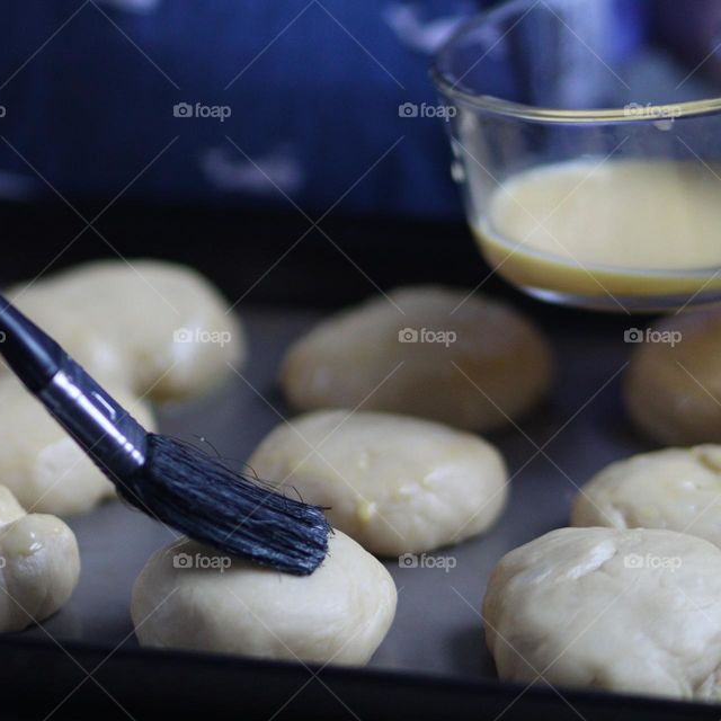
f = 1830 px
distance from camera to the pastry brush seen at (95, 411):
18 inches.
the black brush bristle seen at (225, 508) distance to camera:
18 inches.
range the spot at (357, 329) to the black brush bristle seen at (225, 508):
7 inches.
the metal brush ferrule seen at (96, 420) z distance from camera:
18 inches.
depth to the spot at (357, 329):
24 inches.
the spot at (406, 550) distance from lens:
20 inches.
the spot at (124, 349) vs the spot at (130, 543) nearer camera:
The spot at (130, 543).
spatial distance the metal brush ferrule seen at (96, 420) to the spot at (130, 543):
4 inches.
